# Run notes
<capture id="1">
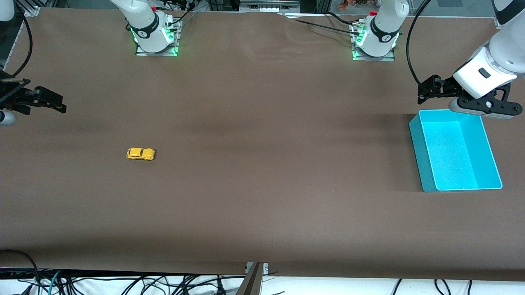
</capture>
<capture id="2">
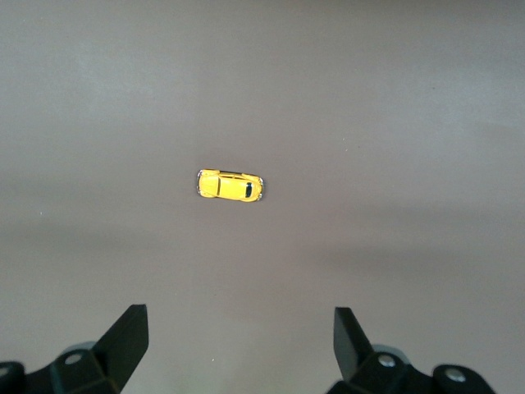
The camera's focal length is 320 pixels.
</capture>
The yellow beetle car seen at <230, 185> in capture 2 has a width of 4.5 cm.
